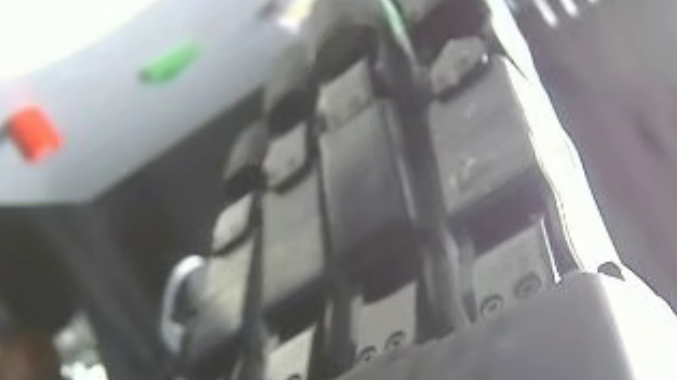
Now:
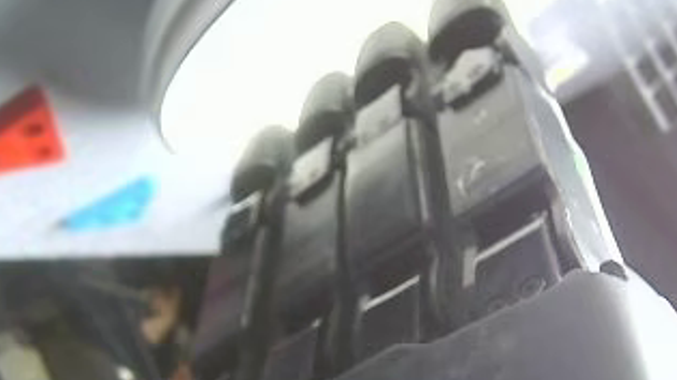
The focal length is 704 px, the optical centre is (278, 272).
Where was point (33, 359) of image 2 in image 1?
out of view
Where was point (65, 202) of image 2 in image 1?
out of view
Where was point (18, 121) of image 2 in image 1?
out of view
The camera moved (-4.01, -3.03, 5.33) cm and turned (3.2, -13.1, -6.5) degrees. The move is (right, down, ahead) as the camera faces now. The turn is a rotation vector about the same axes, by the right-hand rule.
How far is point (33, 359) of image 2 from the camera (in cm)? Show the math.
Match in image 1: out of view, so can't triangulate
Estimated depth ≈ 221.2 cm
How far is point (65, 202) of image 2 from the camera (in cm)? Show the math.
Match in image 1: out of view, so can't triangulate
Estimated depth ≈ 36.1 cm
